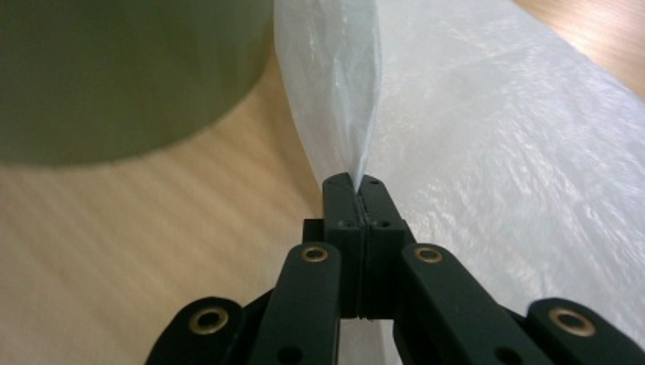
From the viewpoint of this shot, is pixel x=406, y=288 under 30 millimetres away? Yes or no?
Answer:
No.
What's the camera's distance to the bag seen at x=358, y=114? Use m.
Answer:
About 0.126 metres.
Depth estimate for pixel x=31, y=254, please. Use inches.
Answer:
About 4.4 inches.
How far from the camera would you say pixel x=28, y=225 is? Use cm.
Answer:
About 11.6 centimetres.
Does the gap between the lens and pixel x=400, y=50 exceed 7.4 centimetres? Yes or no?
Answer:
Yes.
